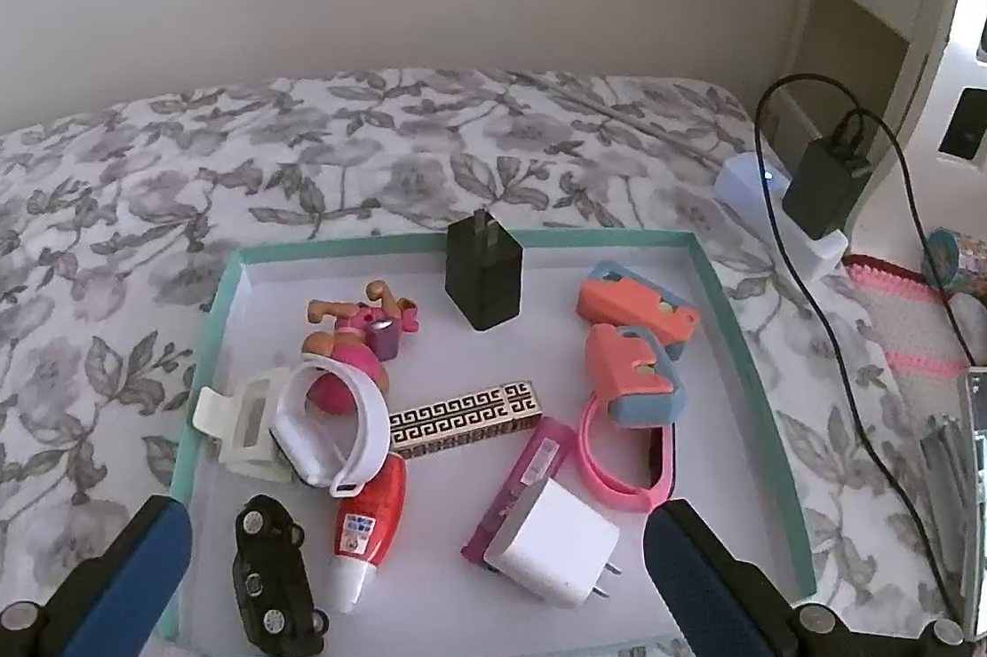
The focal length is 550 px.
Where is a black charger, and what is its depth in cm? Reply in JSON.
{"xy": [481, 271], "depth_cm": 27.4}
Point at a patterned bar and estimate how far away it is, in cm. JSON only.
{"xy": [462, 426], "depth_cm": 25.2}
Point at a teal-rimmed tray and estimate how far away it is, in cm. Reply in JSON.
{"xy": [736, 359], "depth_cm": 26.9}
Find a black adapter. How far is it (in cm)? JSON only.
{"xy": [822, 178], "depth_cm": 27.8}
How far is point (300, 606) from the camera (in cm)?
20.5
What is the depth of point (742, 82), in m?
0.514
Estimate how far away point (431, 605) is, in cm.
22.1
